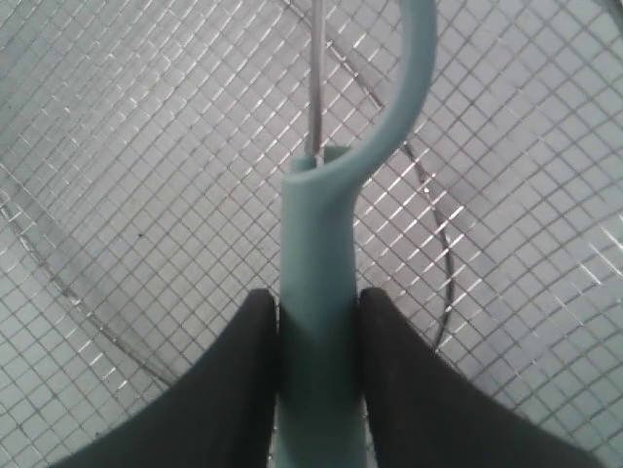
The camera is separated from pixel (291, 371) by 4.0 inches.
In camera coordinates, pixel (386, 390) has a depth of 3.2 inches.
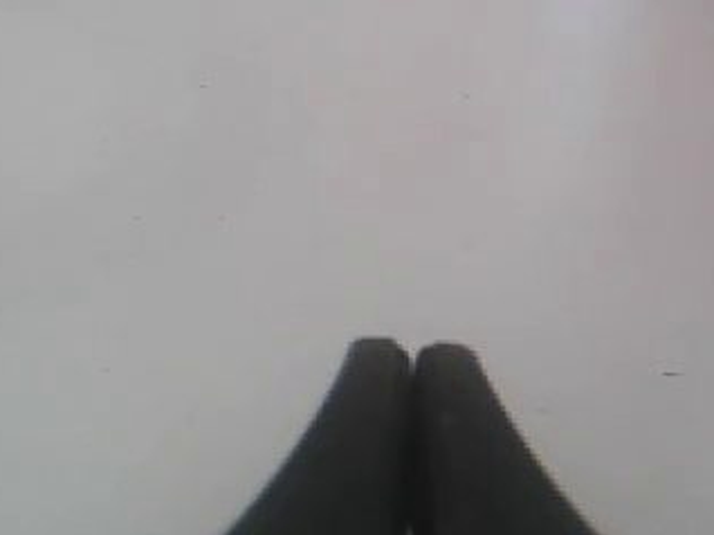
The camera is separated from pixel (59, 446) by 11.8 inches.
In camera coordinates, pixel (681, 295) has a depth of 13.3 inches.
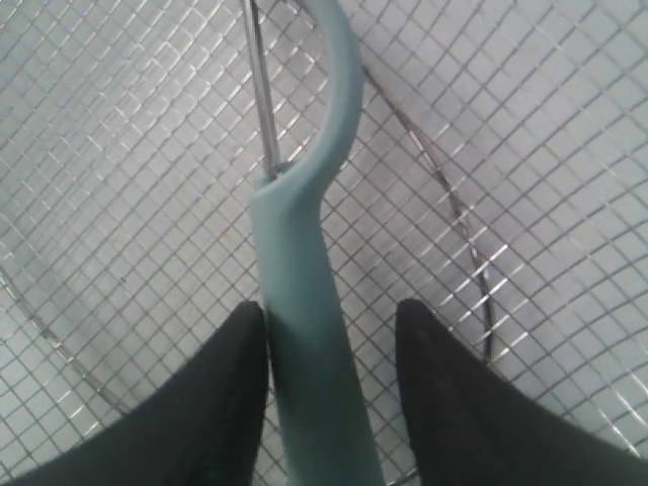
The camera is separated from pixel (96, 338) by 6.3 inches.
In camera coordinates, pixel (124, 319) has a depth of 6.2 inches.
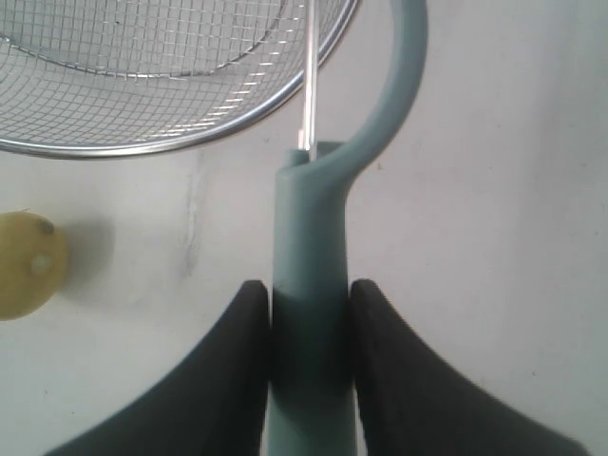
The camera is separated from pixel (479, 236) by 9.9 inches.
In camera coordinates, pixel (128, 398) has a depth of 11.9 inches.
